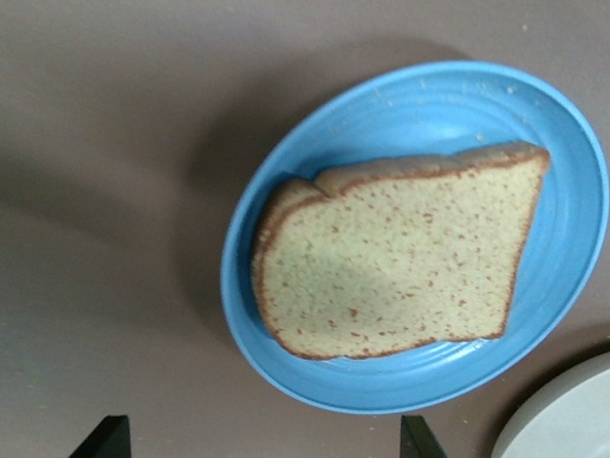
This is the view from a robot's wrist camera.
Which way should the camera pan to push the bread at (x=398, y=263) out of the frame as quickly as possible: right or left?
Left.
If I flick the blue plate at (x=570, y=211) sideways toward whichever left-or-right border of the image is closest, does it go right or left?
Right.
Dragging the blue plate at (x=570, y=211) to the left in the image: away from the centre or toward the centre?
Toward the centre.
With the picture turned half a revolution, where would the gripper lie relative to the bread at (x=398, y=263), right or left?
Right.
